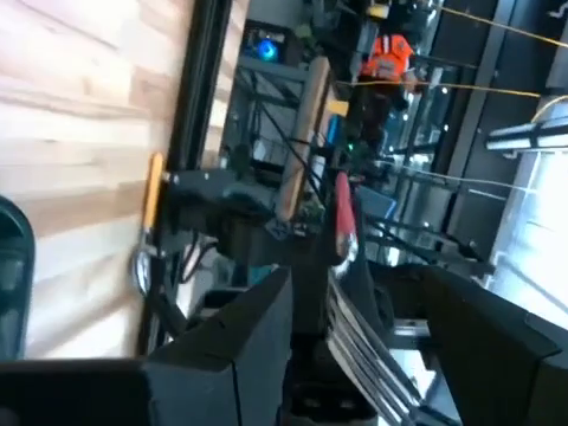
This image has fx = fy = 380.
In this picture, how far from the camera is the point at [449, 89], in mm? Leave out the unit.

4177

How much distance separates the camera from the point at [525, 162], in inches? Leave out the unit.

161.1

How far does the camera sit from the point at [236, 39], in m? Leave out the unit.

0.680

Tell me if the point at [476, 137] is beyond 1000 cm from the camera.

no

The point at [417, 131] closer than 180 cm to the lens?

no

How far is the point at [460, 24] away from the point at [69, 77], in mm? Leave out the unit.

4774

